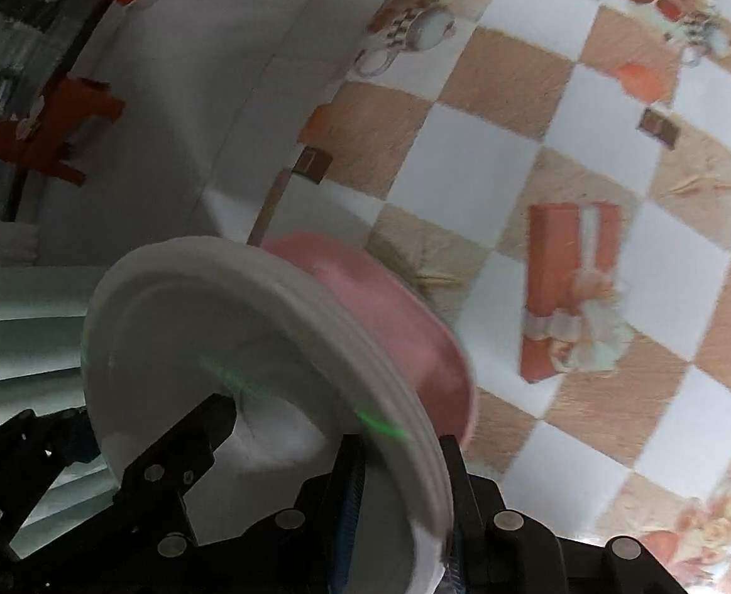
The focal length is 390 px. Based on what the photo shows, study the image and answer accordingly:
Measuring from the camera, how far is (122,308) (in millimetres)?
121

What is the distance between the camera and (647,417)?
0.154 m

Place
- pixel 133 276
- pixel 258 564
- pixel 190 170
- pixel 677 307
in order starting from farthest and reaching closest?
1. pixel 190 170
2. pixel 677 307
3. pixel 133 276
4. pixel 258 564

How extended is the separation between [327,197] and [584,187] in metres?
0.139

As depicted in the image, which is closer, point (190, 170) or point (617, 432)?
point (617, 432)

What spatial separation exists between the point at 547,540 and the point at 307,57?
107.1 cm

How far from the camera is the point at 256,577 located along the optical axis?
5.6 centimetres

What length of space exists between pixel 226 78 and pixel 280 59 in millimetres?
192

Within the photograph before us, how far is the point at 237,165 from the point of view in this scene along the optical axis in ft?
3.028

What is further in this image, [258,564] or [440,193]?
[440,193]

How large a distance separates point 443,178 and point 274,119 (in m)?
0.841

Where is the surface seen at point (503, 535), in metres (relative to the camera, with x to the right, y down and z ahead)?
(0.028, 0.049, 0.065)

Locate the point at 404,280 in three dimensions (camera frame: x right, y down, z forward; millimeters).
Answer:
(20, -9, 197)

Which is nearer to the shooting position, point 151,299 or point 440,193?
point 151,299

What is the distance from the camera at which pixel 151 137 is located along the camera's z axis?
108.9 centimetres

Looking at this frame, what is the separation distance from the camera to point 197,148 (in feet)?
3.249

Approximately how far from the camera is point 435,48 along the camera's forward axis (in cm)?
19.6

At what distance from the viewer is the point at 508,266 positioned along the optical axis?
0.182 meters

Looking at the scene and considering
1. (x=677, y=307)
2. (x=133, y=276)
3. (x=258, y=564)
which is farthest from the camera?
(x=677, y=307)

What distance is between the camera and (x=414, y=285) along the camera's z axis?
197mm

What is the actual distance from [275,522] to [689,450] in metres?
0.211

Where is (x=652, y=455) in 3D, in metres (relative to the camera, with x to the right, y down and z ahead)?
(0.153, 0.080, 0.151)

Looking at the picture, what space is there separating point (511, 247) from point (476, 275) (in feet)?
0.074
